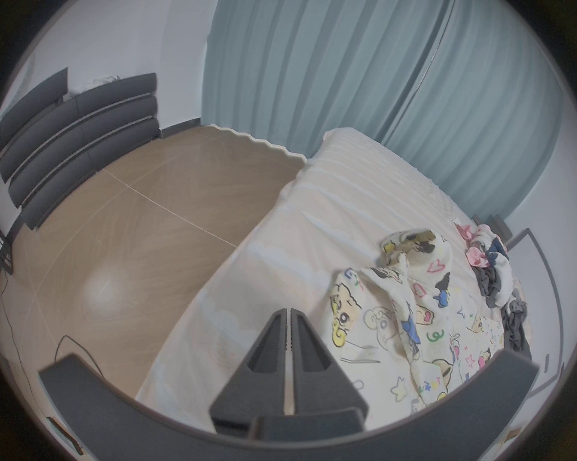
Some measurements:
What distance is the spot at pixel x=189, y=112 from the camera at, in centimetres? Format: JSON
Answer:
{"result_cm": 106.0}
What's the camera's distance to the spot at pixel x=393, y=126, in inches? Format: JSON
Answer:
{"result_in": 33.5}
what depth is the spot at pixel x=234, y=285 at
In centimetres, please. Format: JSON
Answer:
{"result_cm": 12.8}
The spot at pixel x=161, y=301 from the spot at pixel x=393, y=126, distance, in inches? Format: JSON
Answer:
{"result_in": 62.7}
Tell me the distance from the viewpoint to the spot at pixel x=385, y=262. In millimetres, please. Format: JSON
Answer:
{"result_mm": 185}
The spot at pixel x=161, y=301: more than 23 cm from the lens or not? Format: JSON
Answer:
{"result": true}
